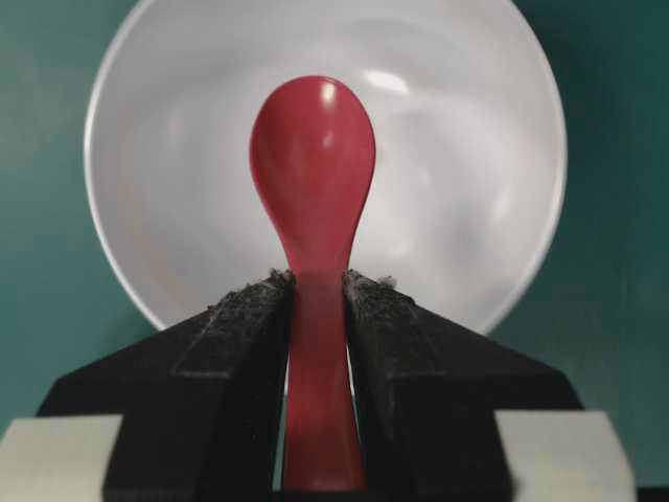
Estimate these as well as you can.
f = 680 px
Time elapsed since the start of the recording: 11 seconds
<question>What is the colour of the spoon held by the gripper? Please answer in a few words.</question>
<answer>The spoon is red.</answer>
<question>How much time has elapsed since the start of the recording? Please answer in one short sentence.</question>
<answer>The time elapsed since the start of the recording is 11 seconds.</answer>
<question>Who's farther from the camera here, the bowl at (x=187, y=124) or pixel (x=337, y=395)?</question>
<answer>The bowl at (x=187, y=124), by depth.</answer>
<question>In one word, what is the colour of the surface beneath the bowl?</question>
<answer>Green</answer>
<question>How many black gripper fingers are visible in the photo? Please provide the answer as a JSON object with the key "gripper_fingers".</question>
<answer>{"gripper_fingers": 2}</answer>
